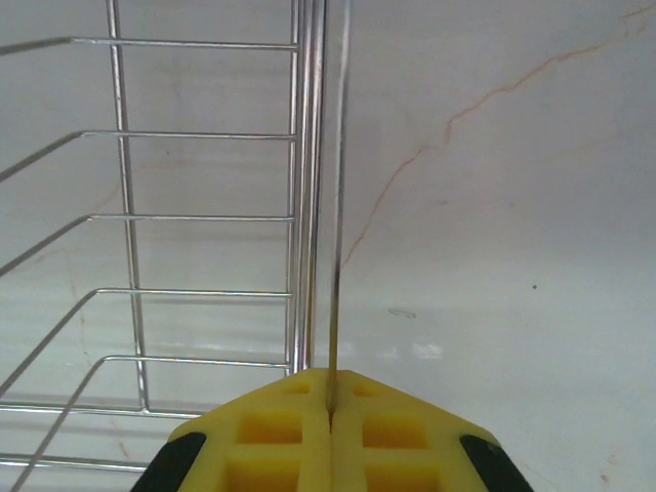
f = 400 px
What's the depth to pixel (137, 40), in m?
About 0.159 meters

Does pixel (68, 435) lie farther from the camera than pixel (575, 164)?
Yes

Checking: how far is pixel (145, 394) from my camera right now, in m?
About 0.202 meters

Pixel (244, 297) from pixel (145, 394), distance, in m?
About 0.075 meters

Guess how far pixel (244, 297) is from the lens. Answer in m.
About 0.186 meters

